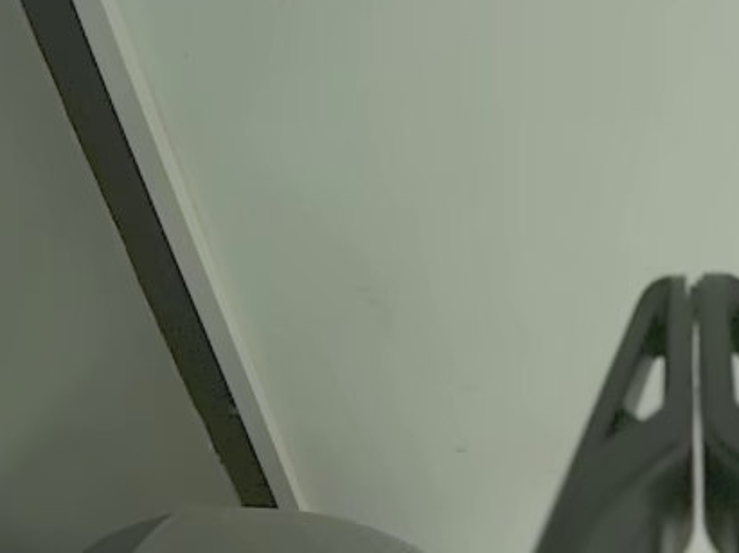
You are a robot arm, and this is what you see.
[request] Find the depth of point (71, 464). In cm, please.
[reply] approx. 82.9 cm
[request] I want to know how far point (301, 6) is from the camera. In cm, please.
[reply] approx. 68.3 cm
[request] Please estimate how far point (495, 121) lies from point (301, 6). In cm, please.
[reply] approx. 16.2 cm
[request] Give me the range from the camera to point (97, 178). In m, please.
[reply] approx. 0.839 m
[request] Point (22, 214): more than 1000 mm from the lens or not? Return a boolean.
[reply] false
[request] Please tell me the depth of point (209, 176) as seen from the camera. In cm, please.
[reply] approx. 80.6 cm
